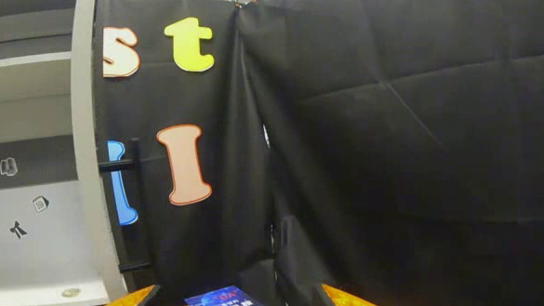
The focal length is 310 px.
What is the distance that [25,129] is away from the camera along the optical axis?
1.590 ft

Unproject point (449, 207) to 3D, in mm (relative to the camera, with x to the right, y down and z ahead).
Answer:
(403, 132, 579)

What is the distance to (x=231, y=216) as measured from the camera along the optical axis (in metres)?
1.073

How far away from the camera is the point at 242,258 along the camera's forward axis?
1061mm

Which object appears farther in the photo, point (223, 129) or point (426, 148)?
point (223, 129)

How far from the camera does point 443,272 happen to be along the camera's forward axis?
1.966ft

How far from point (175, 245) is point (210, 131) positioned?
47.2cm

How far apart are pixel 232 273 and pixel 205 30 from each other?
1.088m

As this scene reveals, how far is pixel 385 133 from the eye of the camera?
689 mm

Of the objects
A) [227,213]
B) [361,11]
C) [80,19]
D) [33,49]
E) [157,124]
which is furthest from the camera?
[227,213]

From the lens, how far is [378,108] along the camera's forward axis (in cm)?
69.4

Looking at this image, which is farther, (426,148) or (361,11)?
(361,11)

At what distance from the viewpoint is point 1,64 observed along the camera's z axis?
27.3 cm

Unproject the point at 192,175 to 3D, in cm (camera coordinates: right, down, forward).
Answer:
(-27.0, 8.7, 99.8)

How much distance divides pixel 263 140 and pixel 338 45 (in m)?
0.491

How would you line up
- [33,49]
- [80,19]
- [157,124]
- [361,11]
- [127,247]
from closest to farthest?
[80,19] → [33,49] → [361,11] → [127,247] → [157,124]

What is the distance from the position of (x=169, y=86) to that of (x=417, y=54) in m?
0.781

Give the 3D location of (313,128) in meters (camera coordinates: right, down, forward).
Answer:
(0.127, -0.082, 0.893)

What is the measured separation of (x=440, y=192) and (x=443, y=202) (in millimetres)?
27

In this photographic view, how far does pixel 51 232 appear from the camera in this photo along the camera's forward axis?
51.7cm

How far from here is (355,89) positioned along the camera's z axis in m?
0.745

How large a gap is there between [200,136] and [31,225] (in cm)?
65.6

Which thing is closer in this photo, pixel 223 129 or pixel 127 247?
pixel 127 247
